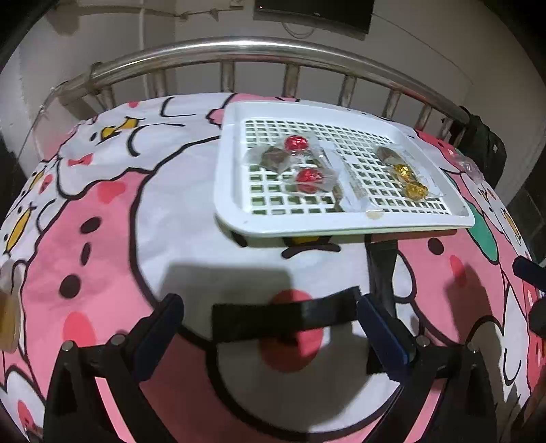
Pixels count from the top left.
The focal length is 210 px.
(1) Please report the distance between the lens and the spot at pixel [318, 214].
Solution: 14.0 centimeters
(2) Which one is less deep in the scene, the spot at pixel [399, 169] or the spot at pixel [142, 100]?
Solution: The spot at pixel [399, 169]
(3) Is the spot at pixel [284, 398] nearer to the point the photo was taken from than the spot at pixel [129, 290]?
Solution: Yes
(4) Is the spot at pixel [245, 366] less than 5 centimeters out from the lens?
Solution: No
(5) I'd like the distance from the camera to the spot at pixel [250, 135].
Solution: 24.9 centimeters
